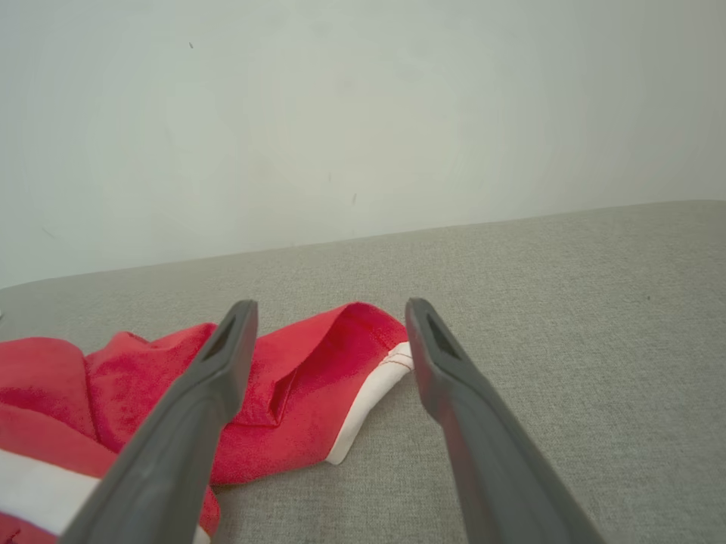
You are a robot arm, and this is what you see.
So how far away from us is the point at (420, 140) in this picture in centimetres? The point at (420, 140) sits about 51.1 cm away.
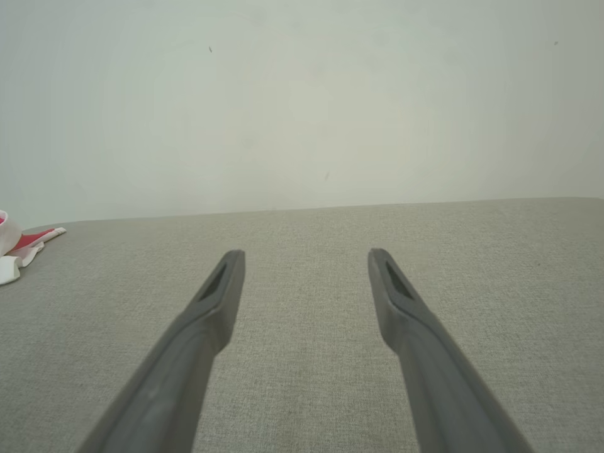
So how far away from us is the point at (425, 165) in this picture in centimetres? The point at (425, 165) sits about 55.4 cm away.
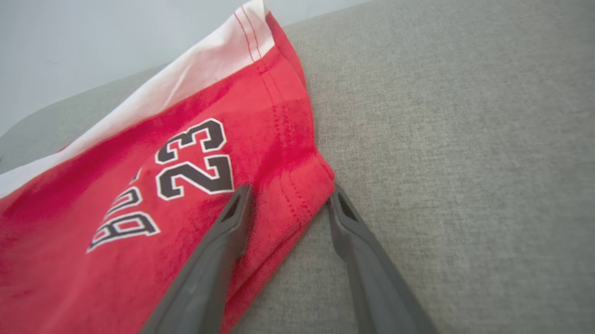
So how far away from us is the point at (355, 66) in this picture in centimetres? The point at (355, 66) sits about 13.8 cm away.
